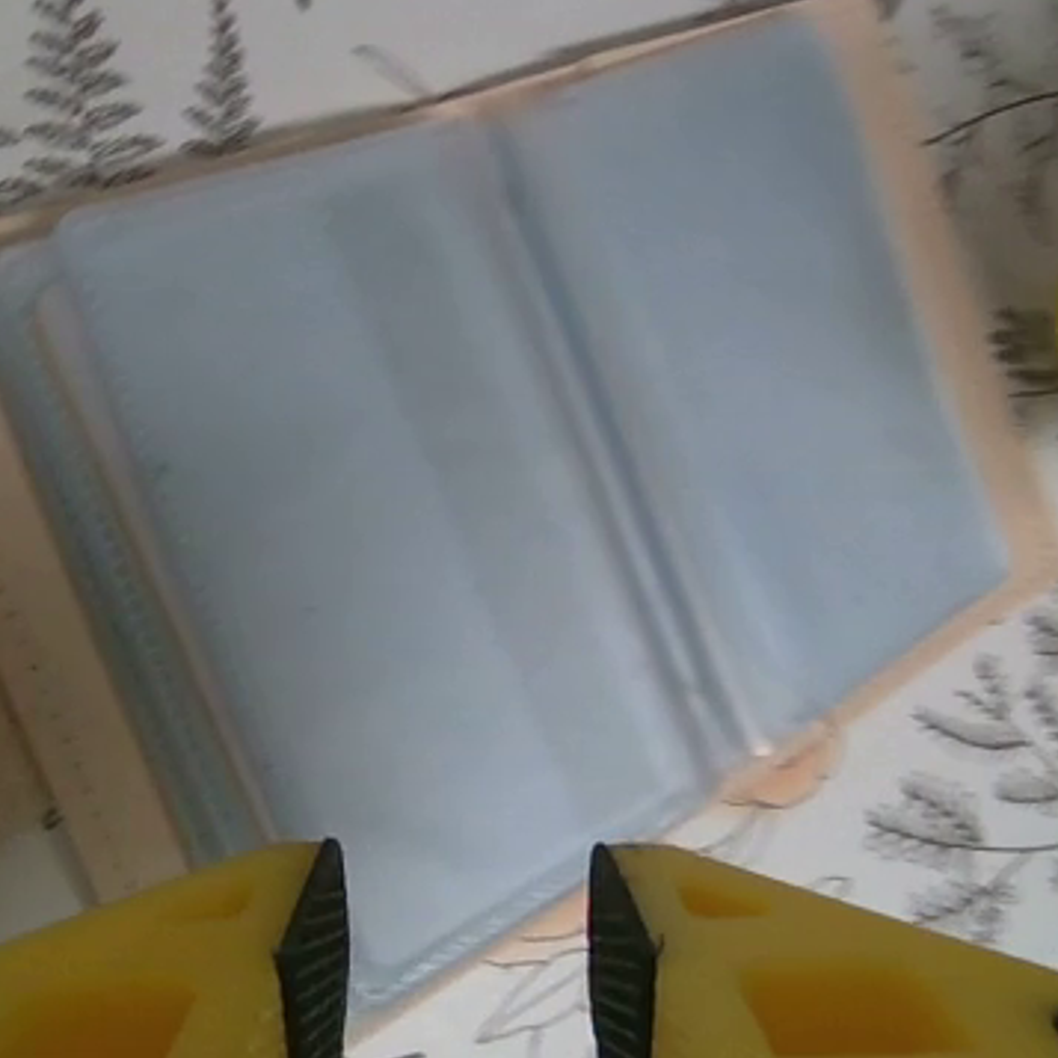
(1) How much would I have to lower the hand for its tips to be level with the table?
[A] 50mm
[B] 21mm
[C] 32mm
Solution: [A] 50mm
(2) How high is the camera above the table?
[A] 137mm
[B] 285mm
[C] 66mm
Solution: [A] 137mm
